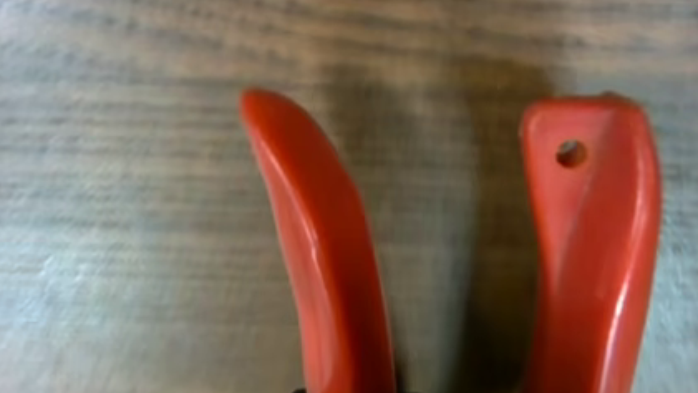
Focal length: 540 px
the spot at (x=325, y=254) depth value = 7.0 cm.
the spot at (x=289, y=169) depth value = 6.8 cm.
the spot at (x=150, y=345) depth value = 9.5 cm.
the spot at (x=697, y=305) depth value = 8.8 cm.
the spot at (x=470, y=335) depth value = 9.2 cm.
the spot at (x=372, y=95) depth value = 7.5 cm.
